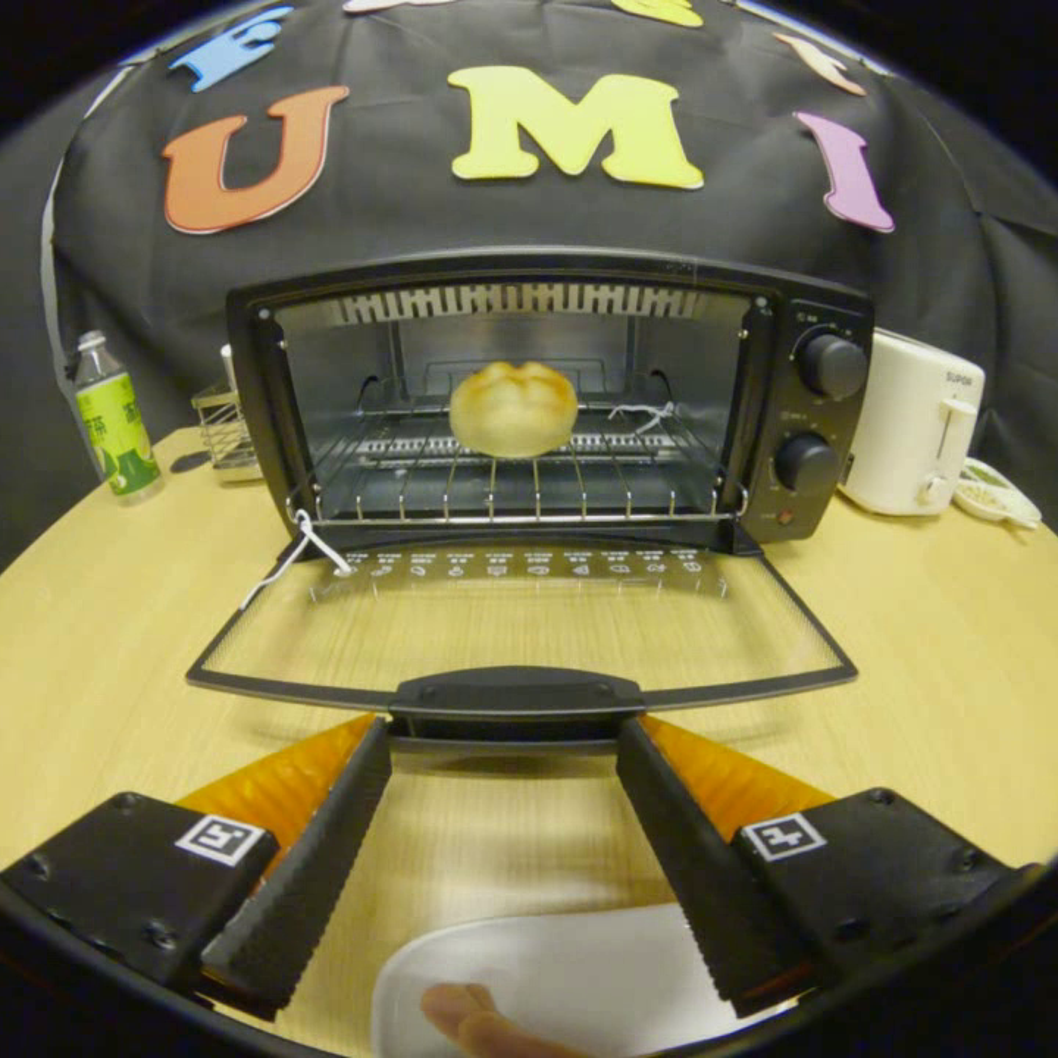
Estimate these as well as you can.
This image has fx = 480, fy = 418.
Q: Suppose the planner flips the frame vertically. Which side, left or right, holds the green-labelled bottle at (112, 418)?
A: left
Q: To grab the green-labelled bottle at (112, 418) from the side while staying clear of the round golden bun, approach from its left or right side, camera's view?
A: left
